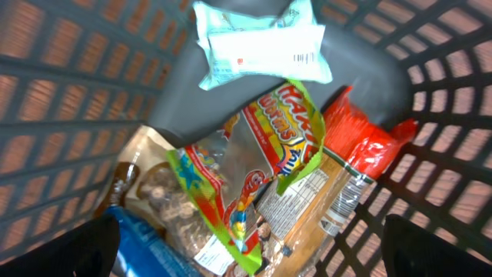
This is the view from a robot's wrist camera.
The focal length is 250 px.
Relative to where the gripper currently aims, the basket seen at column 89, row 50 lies 96 millimeters left and 54 millimeters up.
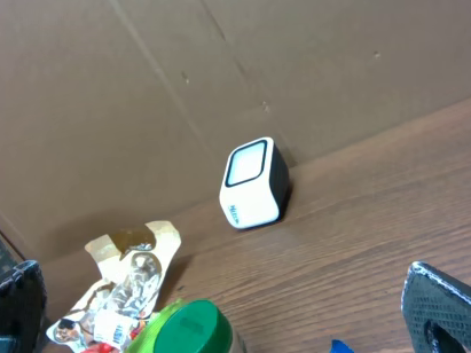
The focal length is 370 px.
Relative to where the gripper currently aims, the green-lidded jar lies 23 millimeters left and 198 millimeters down.
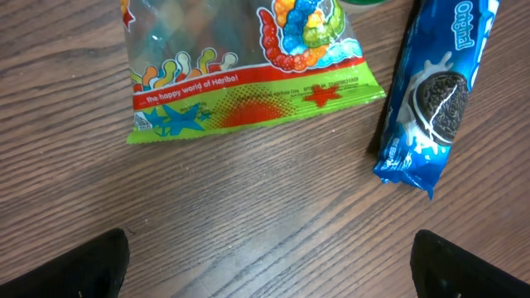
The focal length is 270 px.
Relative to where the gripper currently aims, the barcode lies 72 millimeters left and 14 millimeters up.
